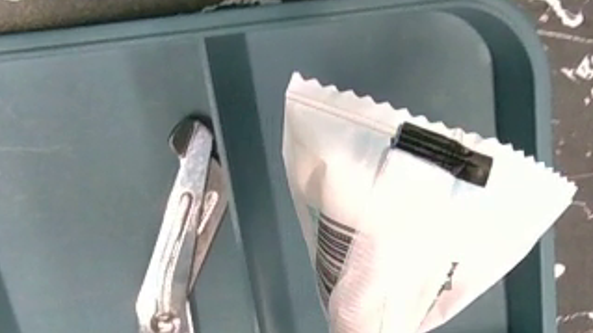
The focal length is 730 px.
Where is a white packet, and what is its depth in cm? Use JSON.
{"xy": [411, 240], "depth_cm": 12.2}
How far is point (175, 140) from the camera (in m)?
0.19
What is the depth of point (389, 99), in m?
0.20
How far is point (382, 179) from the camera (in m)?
0.12
